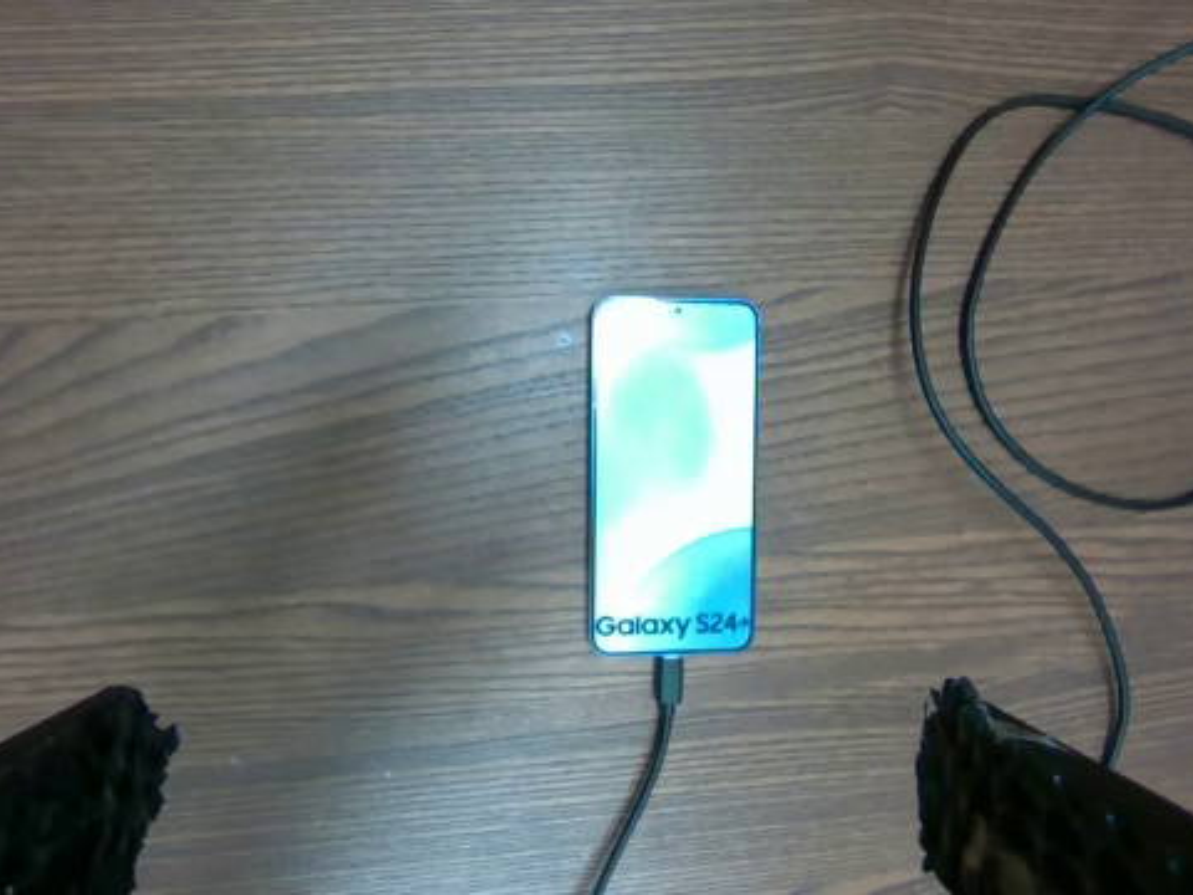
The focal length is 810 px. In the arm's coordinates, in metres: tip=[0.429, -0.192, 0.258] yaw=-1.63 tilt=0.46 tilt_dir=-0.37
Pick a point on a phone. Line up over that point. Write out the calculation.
Phone: at (674, 346)
Going straight down, the gripper lands at: (457, 513)
Error right in the image ≈ 0.094 m
Error up in the image ≈ 0.074 m
Image right, in the arm's axes = (cos(yaw), sin(yaw)) = (cos(-1.63), sin(-1.63)) = (-0.059, -0.998)
Image up, in the arm's axes = (-sin(yaw), cos(yaw)) = (0.998, -0.059)
Move = error right × image right + error up × image up = 0.094 × (-0.059, -0.998) + 0.074 × (0.998, -0.059) = (0.068, -0.098) m
New position = tip + move = (0.429, -0.192) + (0.068, -0.098) = (0.497, -0.290) m
Distance to move = √(0.068² + (-0.098)²) = 0.119 m
Already lined up (within 0.02 m)? 0.119 ≥ 0.02, so no
